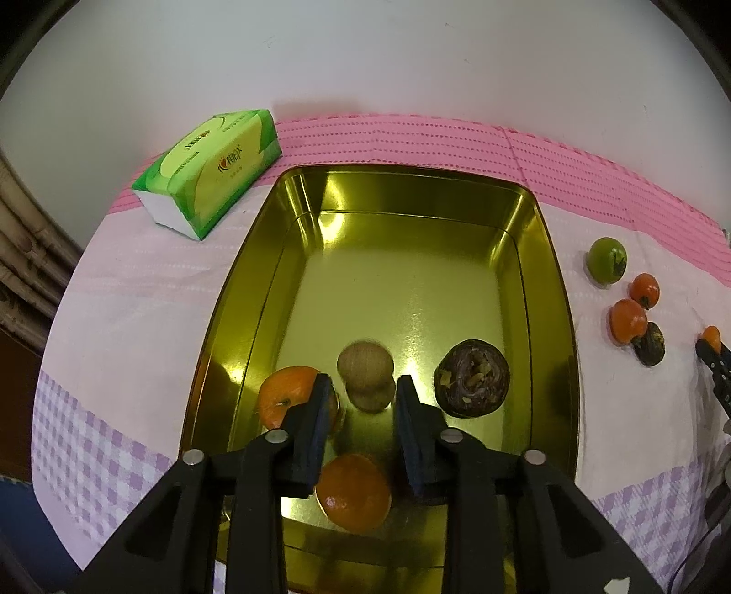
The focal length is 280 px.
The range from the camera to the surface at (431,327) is 17.0 cm.
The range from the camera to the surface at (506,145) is 25.8 cm.
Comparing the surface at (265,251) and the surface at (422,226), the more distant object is the surface at (422,226).
